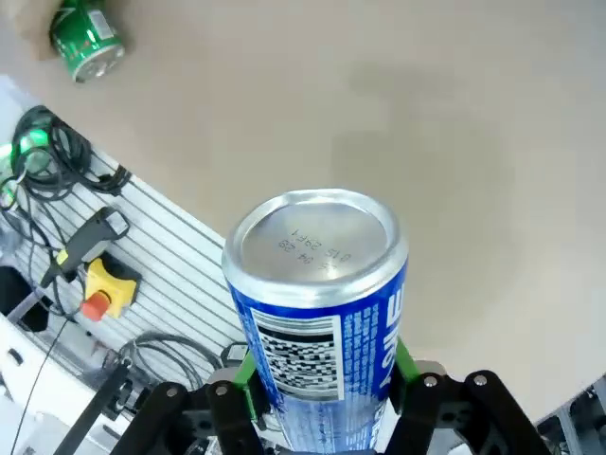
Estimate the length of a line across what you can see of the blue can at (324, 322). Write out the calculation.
Actual size ≈ 4.3 cm
Edge pixels: (242, 328), (401, 317)
Apparent size = sqrt((401 - 242)^2 + (328 - 317)^2) = 159 px
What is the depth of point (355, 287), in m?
0.074
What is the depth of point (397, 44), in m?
0.160
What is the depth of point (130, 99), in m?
0.198
